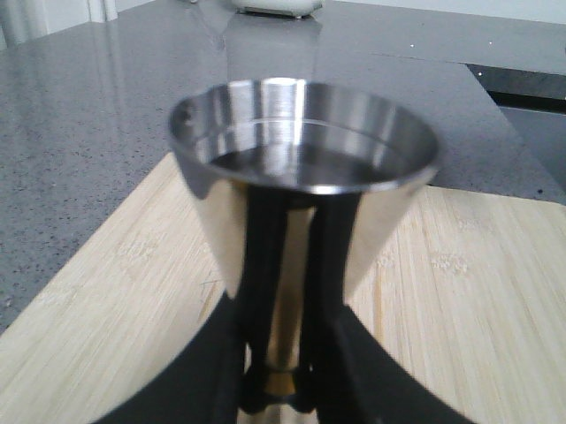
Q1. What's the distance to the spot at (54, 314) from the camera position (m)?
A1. 0.182 m

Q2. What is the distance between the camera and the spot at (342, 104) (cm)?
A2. 9.2 cm

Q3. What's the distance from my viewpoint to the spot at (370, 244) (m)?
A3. 0.072 m

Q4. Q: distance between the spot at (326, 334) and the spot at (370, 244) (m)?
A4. 0.025 m

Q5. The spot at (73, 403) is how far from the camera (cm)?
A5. 15.1 cm

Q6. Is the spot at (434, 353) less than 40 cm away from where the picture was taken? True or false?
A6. True

